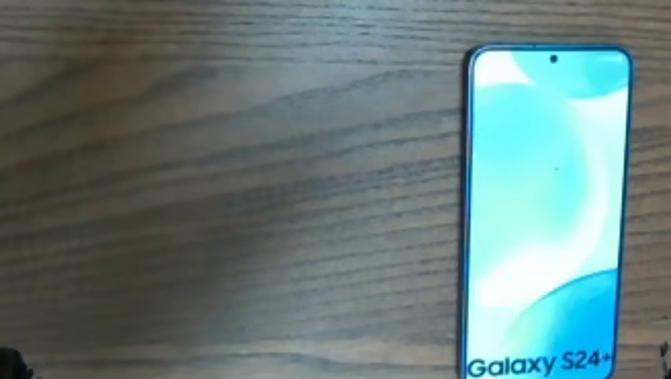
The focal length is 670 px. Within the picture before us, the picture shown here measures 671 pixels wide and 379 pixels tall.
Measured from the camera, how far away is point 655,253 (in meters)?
0.315

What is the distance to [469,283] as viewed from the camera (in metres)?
0.296

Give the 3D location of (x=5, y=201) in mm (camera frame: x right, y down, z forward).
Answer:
(-131, 5, 269)

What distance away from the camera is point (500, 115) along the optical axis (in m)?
0.282

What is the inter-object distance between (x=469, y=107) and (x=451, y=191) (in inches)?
1.51

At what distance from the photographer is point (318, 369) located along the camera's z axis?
302mm

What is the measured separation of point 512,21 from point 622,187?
0.090 m

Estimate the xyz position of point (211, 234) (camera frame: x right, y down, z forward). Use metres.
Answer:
(-0.052, 0.019, 0.283)

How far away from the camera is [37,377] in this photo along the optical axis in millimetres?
285

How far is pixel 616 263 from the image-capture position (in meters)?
0.302

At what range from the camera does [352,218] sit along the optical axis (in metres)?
0.290

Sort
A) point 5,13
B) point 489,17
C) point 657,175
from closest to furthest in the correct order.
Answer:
point 5,13 → point 489,17 → point 657,175

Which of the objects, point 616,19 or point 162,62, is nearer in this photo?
point 162,62

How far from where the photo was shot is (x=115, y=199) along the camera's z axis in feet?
0.900

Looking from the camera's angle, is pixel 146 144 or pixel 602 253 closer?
pixel 146 144

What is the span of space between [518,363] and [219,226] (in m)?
0.149

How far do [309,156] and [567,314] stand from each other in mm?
139

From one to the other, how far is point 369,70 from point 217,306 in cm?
11.9

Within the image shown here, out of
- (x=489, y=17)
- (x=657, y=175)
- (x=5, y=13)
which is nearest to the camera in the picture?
(x=5, y=13)

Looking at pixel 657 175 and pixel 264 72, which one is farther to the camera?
pixel 657 175

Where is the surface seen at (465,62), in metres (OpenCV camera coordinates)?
(0.056, -0.055, 0.283)

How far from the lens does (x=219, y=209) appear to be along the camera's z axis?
0.922 ft

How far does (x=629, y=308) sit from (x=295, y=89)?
19.1cm
